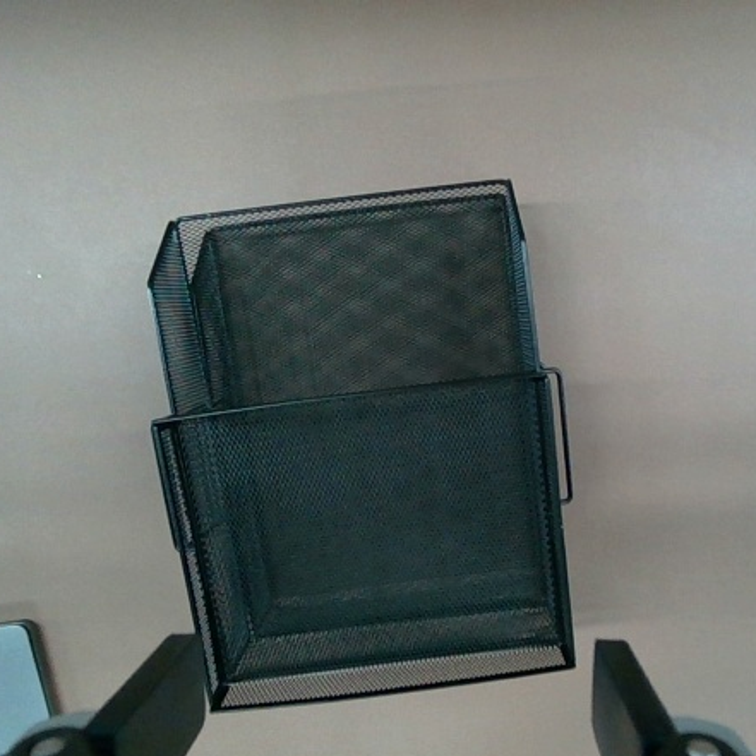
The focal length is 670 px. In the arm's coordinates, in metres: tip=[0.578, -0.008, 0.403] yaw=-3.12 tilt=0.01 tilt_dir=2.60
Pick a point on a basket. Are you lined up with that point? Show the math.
Basket: pixel (359, 444)
Where the gripper would land: (428, 428)
Offset right in the picture ≈ -0.059 m
Offset up in the picture ≈ -0.013 m
Picture right, in the arm's axes = (cos(yaw), sin(yaw)) = (cos(-3.12), sin(-3.12)) = (-1.000, -0.022)
Picture up, in the arm's axes = (-sin(yaw), cos(yaw)) = (0.022, -1.000)
Move = offset right × picture right + offset up × picture up = -0.059 × (-1.000, -0.022) + (-0.013) × (0.022, -1.000) = (0.059, 0.014) m
New position = tip + move = (0.578, -0.008) + (0.059, 0.014) = (0.637, 0.006) m
Distance to move = √(0.059² + 0.014²) = 0.061 m
Lined up (within 0.02 m)? 0.061 ≥ 0.02, so no
